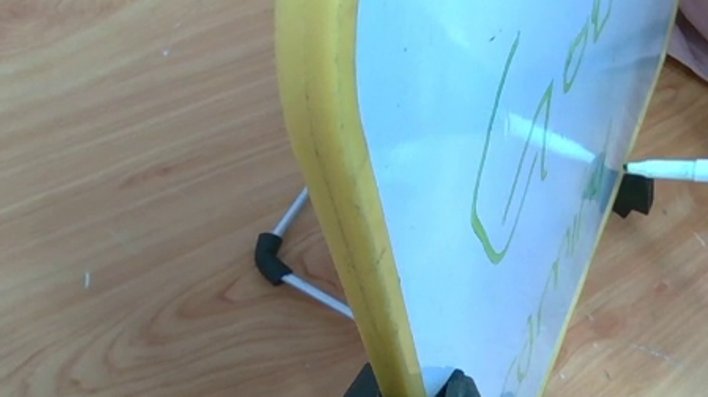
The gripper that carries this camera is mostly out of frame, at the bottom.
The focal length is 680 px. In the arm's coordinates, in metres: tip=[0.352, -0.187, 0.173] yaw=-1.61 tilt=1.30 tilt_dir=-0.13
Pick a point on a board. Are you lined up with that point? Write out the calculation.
Board: pixel (470, 43)
Going straight down, the gripper lands at: (417, 386)
Error right in the image ≈ -0.012 m (as if seen from straight overhead; perspective puts the point's pixel right of the landing spot)
Error up in the image ≈ 0.034 m
Image right, in the arm's axes = (cos(yaw), sin(yaw)) = (cos(-1.61), sin(-1.61)) = (-0.039, -0.999)
Image up, in the arm's axes = (-sin(yaw), cos(yaw)) = (0.999, -0.039)
Move = error right × image right + error up × image up = -0.012 × (-0.039, -0.999) + 0.034 × (0.999, -0.039) = (0.034, 0.011) m
Goal = tip + move = (0.352, -0.187) + (0.034, 0.011) = (0.386, -0.176) m
Distance to move = √(0.034² + 0.011²) = 0.036 m
Lined up (within 0.02 m)? 0.036 ≥ 0.02, so no
